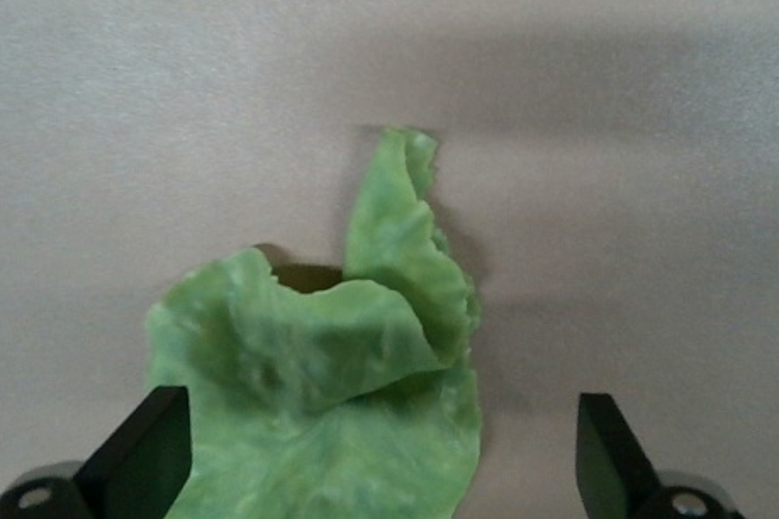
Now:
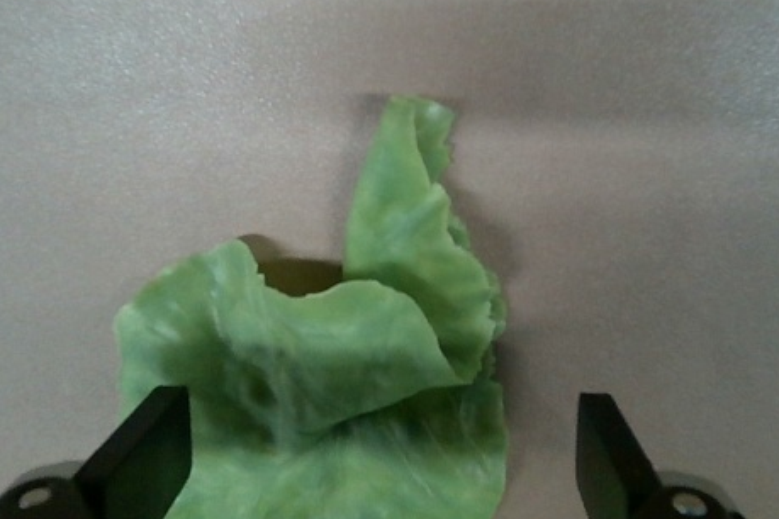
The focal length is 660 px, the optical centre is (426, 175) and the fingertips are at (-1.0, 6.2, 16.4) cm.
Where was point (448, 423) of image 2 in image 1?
[431, 403]
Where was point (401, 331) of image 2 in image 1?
[392, 323]
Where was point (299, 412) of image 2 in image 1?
[305, 394]
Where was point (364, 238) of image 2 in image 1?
[360, 246]
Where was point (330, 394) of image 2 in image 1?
[332, 377]
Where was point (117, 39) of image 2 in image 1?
[153, 78]
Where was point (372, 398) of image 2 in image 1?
[368, 381]
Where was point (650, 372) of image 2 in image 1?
[603, 361]
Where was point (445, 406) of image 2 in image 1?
[428, 388]
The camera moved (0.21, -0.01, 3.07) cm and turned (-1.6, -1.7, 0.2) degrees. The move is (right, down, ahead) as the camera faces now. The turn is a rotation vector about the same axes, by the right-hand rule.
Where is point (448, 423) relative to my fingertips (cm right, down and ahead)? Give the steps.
Same point in image 1: (431, 403)
Lens distortion: small
With the camera's turn undone = (431, 403) rotated by (1.6, 1.7, -0.2) degrees = (451, 383)
Shift in y = 383 - 423 = -40 px
Pixels from centre = 383 - 175 = 208 px
Depth = (focal length × move down - pixels from centre × move ahead) / shift = (660 × (-0.01) - 208 × 3.07) / (-40) = (-6.6 - 638.56) / (-40) = -645.16 / (-40) = 16.1 cm
Right of the camera = (x - centre x) × depth / focal length = (448 - 426) × 16.1 / 660 = 0.5 cm
Down from the camera = (y - centre y) × depth / focal length = (423 - 175) × 16.1 / 660 = 6.0 cm
From the fingertips = (right, down, depth) - fingertips = (0.5, 6.0, 16.1) - (-1.0, 6.2, 16.4) = (1.5, -0.2, -0.3) cm
Is that point where the fingertips would close? yes
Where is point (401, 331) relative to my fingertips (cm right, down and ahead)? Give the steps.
Same point in image 1: (392, 323)
Lens distortion: small
With the camera's turn undone = (392, 323) rotated by (1.6, 1.7, -0.2) degrees = (412, 304)
Shift in y = 304 - 331 = -27 px
Pixels from centre = 304 - 175 = 129 px
Depth = (focal length × move down - pixels from centre × move ahead) / shift = (660 × (-0.01) - 129 × 3.07) / (-27) = (-6.6 - 396.03) / (-27) = -402.63 / (-27) = 14.9 cm
Right of the camera = (x - centre x) × depth / focal length = (401 - 426) × 14.9 / 660 = -0.6 cm
Down from the camera = (y - centre y) × depth / focal length = (331 - 175) × 14.9 / 660 = 3.5 cm
From the fingertips = (right, down, depth) - fingertips = (-0.6, 3.5, 14.9) - (-1.0, 6.2, 16.4) = (0.4, -2.7, -1.5) cm
Is that point where the fingertips would close? no
